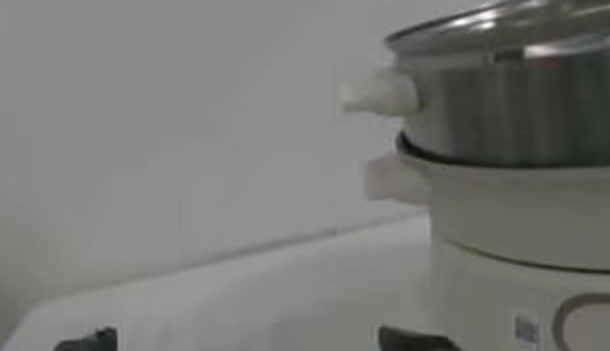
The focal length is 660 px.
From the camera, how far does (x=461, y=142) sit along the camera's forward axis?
0.392 m

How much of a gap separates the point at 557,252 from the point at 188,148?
46.4 centimetres

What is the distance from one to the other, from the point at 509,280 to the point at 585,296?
1.68 inches

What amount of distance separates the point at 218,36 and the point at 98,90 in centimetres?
14.7

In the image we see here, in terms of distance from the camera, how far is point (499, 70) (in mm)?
354

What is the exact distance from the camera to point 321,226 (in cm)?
76.9

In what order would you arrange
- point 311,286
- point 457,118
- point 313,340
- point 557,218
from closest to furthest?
point 557,218, point 457,118, point 313,340, point 311,286

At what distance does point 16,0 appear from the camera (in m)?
0.688

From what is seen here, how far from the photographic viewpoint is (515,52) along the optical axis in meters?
0.345

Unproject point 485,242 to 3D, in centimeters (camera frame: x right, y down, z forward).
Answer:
(10.3, 3.9, 39.8)

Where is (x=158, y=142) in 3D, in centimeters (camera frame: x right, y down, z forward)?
(-16.8, -3.7, 73.3)

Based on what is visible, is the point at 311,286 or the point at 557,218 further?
the point at 311,286

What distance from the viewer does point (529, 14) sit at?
0.561m

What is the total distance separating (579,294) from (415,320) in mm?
191

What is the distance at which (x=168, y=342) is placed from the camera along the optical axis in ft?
1.856

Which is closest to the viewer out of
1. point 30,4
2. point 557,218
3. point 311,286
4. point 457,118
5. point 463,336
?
point 557,218

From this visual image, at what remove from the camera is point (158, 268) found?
2.507 feet

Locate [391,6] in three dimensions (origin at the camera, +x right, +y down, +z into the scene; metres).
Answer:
(0.089, -0.179, 0.719)

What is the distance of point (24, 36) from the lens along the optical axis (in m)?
0.697

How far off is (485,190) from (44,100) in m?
0.523

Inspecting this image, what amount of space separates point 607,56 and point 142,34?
0.510 m

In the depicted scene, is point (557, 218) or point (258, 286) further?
point (258, 286)
